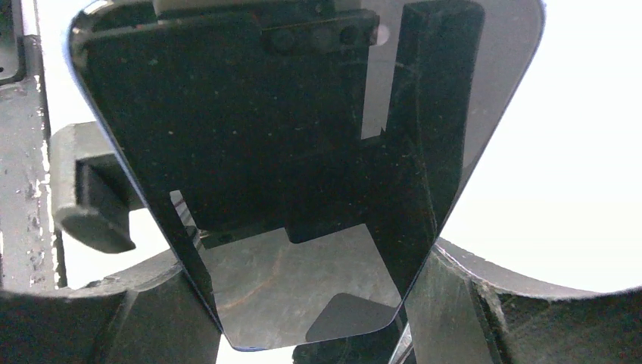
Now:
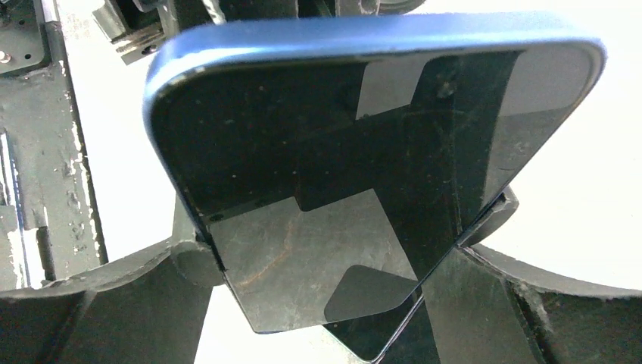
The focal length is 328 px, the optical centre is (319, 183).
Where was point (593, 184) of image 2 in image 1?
[586, 225]
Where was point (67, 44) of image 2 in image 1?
[44, 59]
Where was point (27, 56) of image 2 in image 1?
[0, 69]
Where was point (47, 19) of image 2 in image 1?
[26, 32]
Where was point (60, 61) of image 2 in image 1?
[36, 76]
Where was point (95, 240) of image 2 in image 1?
[56, 270]
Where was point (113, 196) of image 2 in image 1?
hidden
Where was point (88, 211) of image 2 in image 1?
[50, 239]
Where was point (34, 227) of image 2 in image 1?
out of view
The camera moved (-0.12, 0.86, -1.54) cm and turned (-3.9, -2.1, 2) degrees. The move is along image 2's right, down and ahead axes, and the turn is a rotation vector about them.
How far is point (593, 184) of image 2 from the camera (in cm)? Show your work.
In image 1: (586, 225)
Lens distortion: small
With the camera's turn undone = (586, 225) rotated by (3.9, 2.1, -2) degrees = (606, 194)
Disparity in x = 606 - 593 = 13 px
Pixels from centre = 606 - 319 = 287 px
Depth = (focal length * move right - pixels from centre * move ahead) / disparity = (328 * (-0.12) - 287 * (-1.54)) / 13 = (-39.36 - (-441.98)) / 13 = 402.62 / 13 = 31.0 cm
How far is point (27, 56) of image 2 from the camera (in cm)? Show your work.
In image 1: (0, 69)
Lens distortion: small
With the camera's turn undone = (0, 69) rotated by (3.9, 2.1, -2) degrees = (11, 59)
Disparity in x = 11 - 27 = -16 px
Pixels from centre = 11 - 319 = -308 px
Depth = (focal length * move right - pixels from centre * move ahead) / disparity = (328 * (-0.12) - (-308) * (-1.54)) / (-16) = (-39.36 - 474.32) / (-16) = -513.68 / (-16) = 32.1 cm
